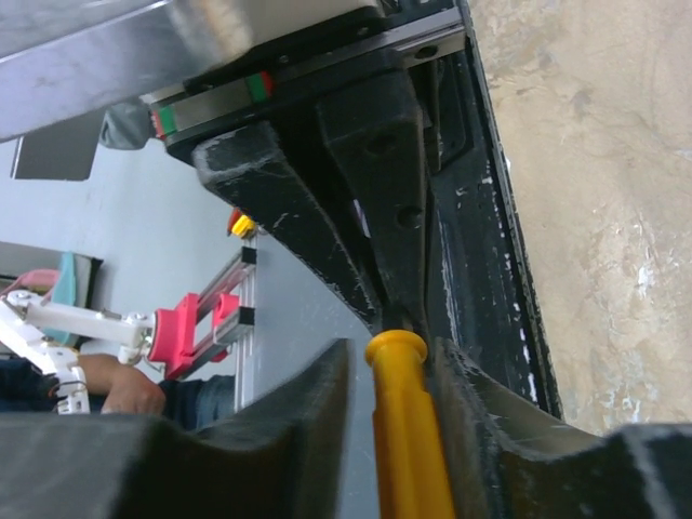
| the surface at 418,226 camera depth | 6 inches |
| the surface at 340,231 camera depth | 6 inches |
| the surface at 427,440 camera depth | 4 inches |
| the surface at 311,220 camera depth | 5 inches |
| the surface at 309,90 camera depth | 4 inches |
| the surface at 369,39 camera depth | 4 inches |
